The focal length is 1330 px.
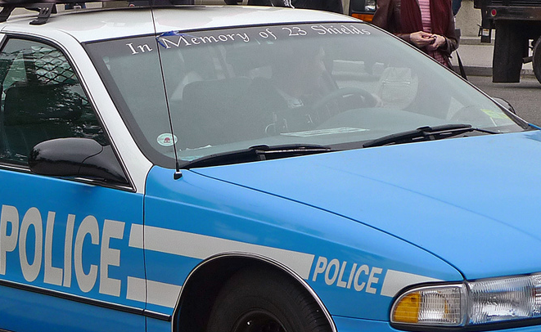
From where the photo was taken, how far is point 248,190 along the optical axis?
13.5 ft

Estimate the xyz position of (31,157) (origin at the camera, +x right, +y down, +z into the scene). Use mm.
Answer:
(-830, -30, 4631)

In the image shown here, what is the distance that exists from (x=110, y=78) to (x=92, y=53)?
160mm

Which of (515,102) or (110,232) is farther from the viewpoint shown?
(515,102)

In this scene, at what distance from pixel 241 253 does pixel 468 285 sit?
741mm

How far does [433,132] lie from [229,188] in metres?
0.98

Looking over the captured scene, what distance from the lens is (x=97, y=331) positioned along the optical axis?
4.61m

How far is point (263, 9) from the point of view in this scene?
18.0 ft

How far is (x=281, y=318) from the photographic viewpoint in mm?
3930

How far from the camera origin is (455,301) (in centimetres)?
364

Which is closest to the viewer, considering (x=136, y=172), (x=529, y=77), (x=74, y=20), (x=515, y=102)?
(x=136, y=172)

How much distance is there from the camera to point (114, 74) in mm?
4794

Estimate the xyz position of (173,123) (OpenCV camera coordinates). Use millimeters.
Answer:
(-339, -150, 4624)

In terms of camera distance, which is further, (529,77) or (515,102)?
(529,77)

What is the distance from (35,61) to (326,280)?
1.80 m

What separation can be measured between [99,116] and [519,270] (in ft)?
5.52

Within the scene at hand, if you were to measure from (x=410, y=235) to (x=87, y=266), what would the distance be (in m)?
1.34

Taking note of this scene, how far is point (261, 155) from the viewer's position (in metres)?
4.44

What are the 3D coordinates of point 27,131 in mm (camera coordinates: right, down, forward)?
(-909, -130, 4981)

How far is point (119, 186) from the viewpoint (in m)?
4.46

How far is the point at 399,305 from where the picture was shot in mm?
3665

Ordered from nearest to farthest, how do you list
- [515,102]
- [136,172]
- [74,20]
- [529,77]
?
[136,172]
[74,20]
[515,102]
[529,77]
